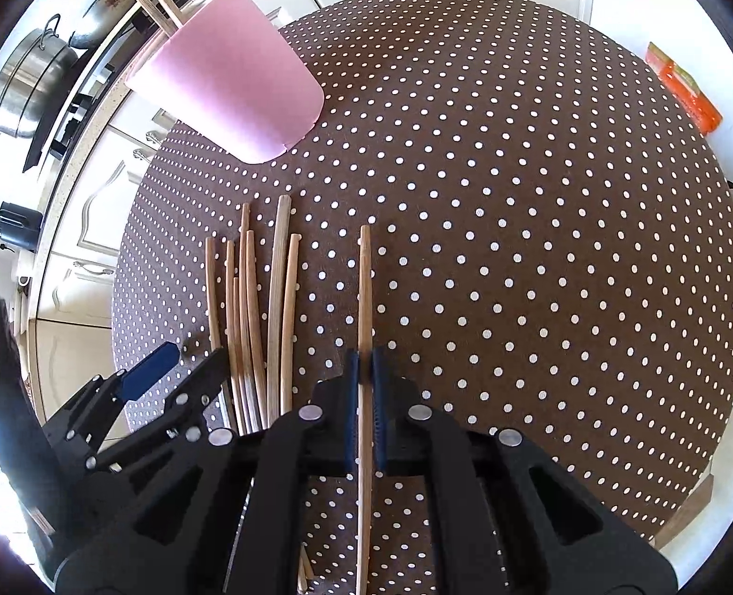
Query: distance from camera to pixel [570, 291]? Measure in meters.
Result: 0.111 meters
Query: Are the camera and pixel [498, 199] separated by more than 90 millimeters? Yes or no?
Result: Yes
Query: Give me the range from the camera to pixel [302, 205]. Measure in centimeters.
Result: 16.4 centimeters
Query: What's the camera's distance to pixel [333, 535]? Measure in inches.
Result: 5.1 inches
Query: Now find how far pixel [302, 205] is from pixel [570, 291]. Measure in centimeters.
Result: 15.2 centimeters
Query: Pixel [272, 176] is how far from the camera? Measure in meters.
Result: 0.176 meters
